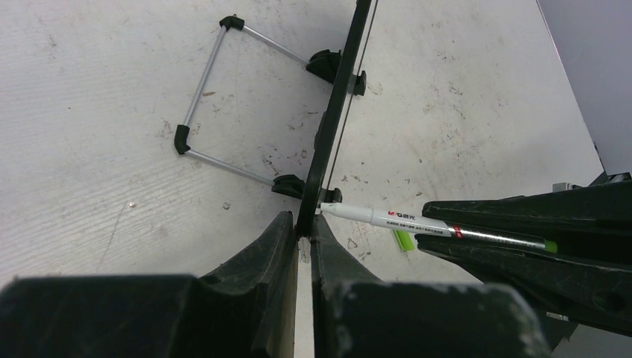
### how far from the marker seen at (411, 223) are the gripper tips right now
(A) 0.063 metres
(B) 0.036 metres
(A) 0.063 metres

